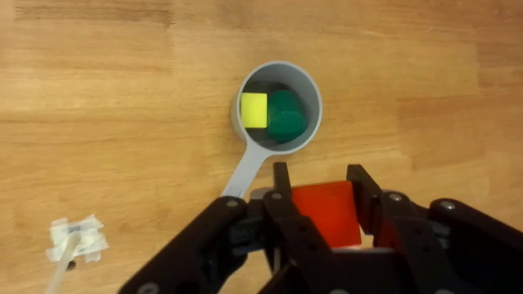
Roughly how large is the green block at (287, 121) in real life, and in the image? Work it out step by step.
Actual size: about 5.2 cm
Endpoints: (287, 90), (287, 141)
Size in pixels = 141 - 90 = 51 px
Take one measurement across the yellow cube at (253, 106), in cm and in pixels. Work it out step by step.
Actual size: about 3.4 cm
Endpoints: (253, 93), (253, 128)
Size in pixels = 128 - 93 = 35 px
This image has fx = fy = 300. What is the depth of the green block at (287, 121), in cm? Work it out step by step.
Distance = focal length * actual size / size in pixels = 300 * 5.2 / 51 = 30.6 cm
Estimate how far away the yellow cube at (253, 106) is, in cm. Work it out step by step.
Distance = focal length * actual size / size in pixels = 300 * 3.4 / 35 = 29.1 cm
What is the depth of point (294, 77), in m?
0.299
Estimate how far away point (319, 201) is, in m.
0.147
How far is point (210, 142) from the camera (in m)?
0.319
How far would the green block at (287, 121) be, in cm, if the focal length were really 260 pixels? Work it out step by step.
Distance = focal length * actual size / size in pixels = 260 * 5.2 / 51 = 26.5 cm
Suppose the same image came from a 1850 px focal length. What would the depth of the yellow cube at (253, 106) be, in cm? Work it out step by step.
Distance = focal length * actual size / size in pixels = 1850 * 3.4 / 35 = 179.7 cm
